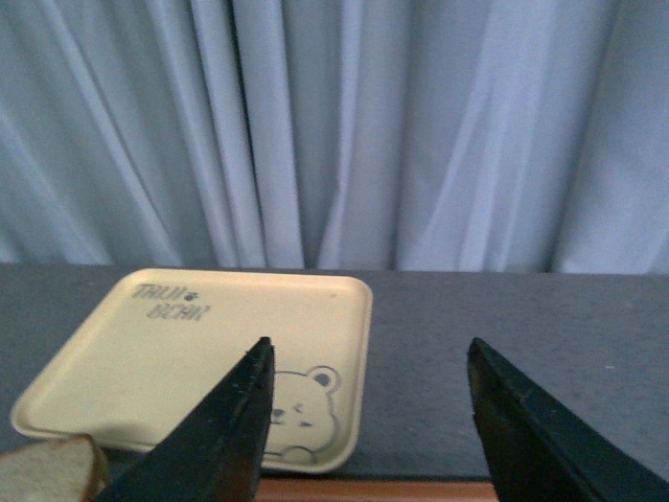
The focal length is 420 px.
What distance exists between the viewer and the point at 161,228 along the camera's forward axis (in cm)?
52.0

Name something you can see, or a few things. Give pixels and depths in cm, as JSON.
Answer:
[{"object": "bear tray", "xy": [188, 355], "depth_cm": 42.3}]

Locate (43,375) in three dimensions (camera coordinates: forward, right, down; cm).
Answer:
(40.2, -28.4, 11.7)

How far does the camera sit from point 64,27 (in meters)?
0.385

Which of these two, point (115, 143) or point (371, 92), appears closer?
point (371, 92)

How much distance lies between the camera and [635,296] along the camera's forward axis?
1.458 feet

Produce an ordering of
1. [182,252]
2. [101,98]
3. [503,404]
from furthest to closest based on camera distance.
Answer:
1. [182,252]
2. [101,98]
3. [503,404]

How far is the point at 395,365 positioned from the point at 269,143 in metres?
0.255

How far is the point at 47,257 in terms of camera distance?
1.934 ft

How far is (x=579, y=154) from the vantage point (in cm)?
41.9

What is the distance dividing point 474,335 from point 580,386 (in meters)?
0.101

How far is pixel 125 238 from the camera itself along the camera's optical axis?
552 millimetres

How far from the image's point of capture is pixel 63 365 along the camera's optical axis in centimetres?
41.9

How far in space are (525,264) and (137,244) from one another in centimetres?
49.7

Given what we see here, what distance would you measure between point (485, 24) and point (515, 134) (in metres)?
0.115

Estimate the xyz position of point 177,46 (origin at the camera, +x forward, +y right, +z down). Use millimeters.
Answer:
(373, -142, -189)

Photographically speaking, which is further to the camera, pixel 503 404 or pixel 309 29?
pixel 309 29

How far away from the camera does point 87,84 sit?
1.349ft
